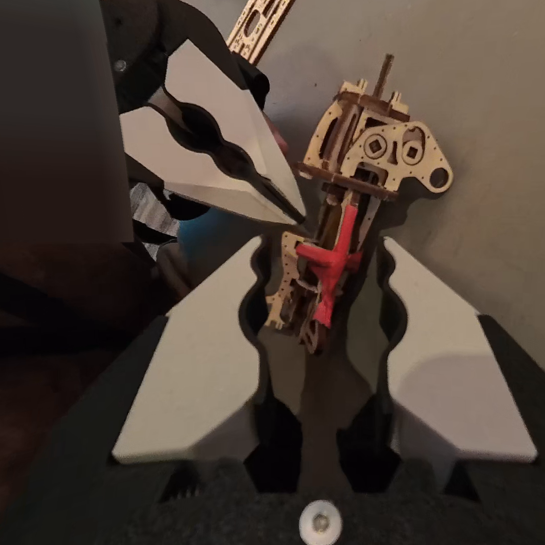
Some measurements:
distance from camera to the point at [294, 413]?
183 millimeters
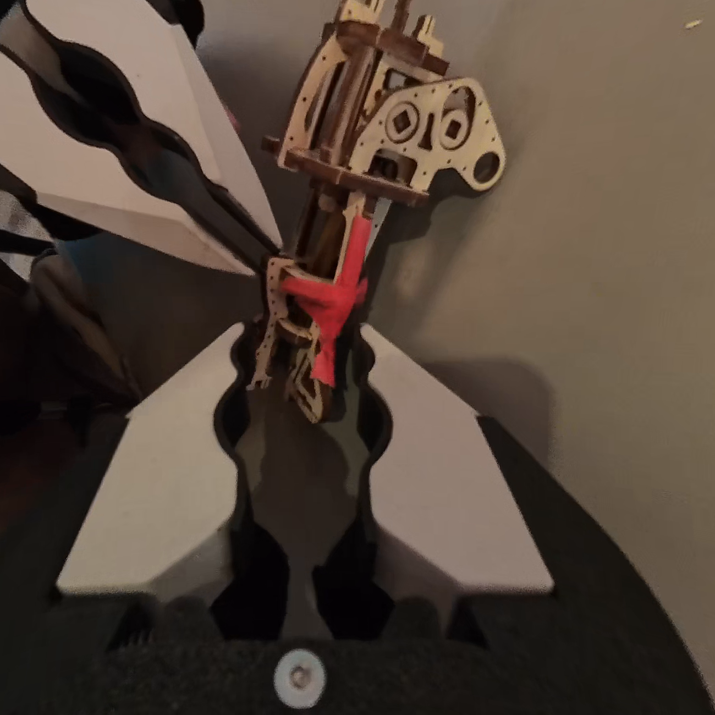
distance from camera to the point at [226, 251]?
129 millimeters
